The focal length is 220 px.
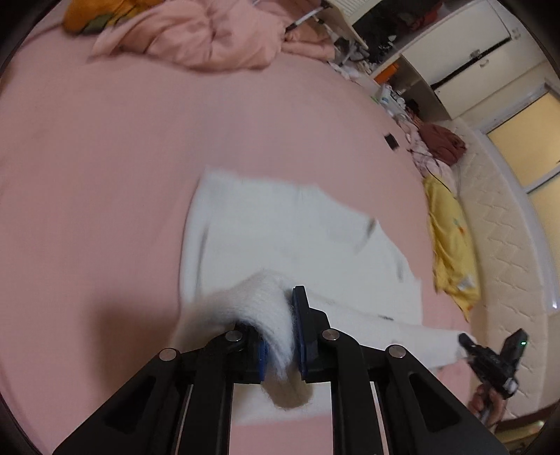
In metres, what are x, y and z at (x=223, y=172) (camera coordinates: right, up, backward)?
(-0.074, 0.089, -0.271)

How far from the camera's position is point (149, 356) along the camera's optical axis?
150mm

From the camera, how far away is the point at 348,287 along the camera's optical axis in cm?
30.9

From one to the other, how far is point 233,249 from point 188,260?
5.0cm

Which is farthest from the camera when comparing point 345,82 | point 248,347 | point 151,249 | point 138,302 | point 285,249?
point 345,82

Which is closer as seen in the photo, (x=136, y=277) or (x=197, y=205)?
(x=136, y=277)

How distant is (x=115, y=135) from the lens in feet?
0.642

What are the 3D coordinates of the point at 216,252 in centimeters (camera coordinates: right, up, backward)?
(-6.4, -1.4, -21.2)

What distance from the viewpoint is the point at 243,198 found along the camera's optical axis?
259mm

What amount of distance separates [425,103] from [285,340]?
78.29 inches

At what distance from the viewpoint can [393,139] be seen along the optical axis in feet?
2.499

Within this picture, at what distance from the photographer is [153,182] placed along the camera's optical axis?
0.696 feet

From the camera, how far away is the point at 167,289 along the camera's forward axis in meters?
0.185

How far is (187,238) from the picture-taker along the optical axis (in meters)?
0.210

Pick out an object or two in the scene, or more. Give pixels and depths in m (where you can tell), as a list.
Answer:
- padded headboard (500, 228)
- rumpled pink duvet (209, 31)
- white fuzzy cardigan (280, 238): 0.271 m
- pink bed sheet (104, 157): 0.182 m

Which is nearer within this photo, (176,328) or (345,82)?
(176,328)

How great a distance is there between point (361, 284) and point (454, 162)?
124.4 centimetres

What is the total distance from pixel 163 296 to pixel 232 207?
12.6cm
